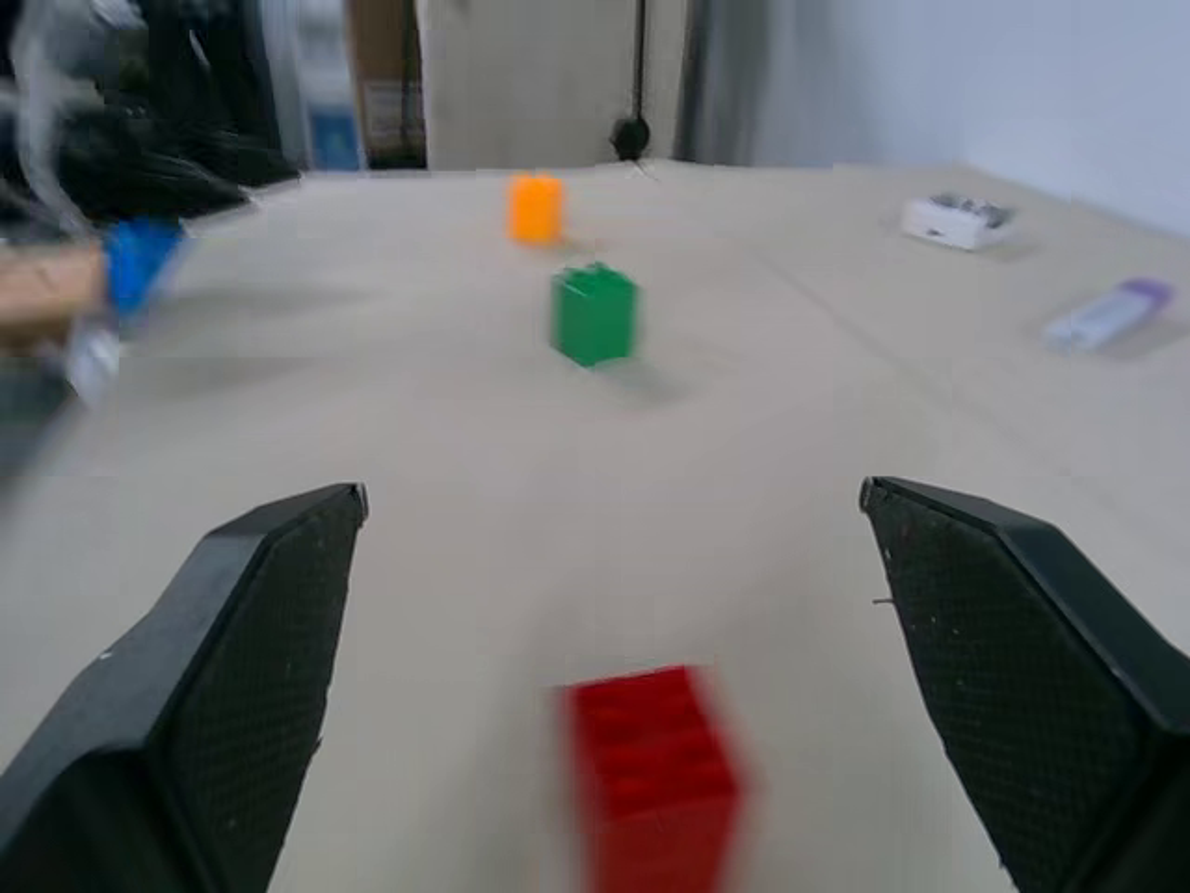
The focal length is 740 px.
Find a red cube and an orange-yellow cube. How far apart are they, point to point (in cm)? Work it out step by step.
Red cube: at (659, 789), depth ≈ 13.8 cm
Orange-yellow cube: at (534, 196), depth ≈ 53.3 cm
Difference across the image ≈ 24.7 cm
Depth difference = 53.3 − 13.8 = 39.5 cm
Straight-line distance = √(difference across the image² + depth difference²) = √(24.7² + 39.5²) = 46.6 cm
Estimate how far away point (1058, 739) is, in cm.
6.4
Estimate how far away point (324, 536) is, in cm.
8.7
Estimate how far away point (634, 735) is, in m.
0.146
